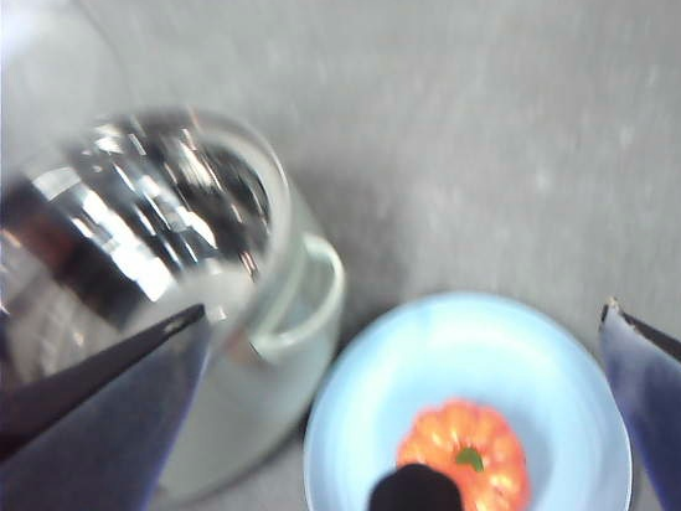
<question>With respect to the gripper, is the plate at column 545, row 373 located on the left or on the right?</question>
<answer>Going by the photo, right.</answer>
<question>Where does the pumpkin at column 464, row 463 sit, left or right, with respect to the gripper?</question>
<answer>Right, that's it.</answer>
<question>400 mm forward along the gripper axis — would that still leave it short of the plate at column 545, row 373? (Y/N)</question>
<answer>N.</answer>
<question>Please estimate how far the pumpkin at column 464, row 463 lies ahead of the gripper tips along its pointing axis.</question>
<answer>Still 11.9 cm.</answer>
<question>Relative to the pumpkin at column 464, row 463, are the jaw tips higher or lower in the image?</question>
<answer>The jaw tips are higher in the image.</answer>
